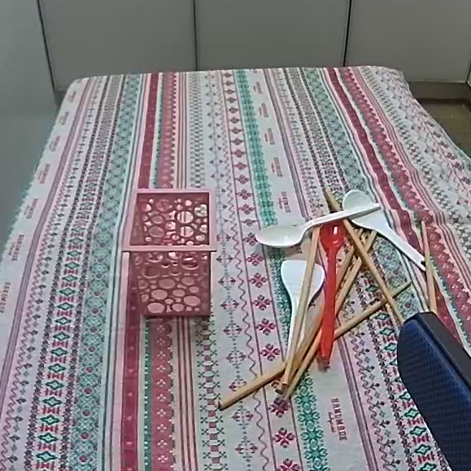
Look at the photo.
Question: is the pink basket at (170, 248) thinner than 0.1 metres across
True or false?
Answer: True.

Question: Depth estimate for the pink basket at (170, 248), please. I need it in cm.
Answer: 40.8

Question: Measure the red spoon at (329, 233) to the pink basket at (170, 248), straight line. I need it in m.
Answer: 0.219

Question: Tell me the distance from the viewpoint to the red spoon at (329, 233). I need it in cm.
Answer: 54.5

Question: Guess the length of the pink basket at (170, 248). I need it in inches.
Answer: 4.8

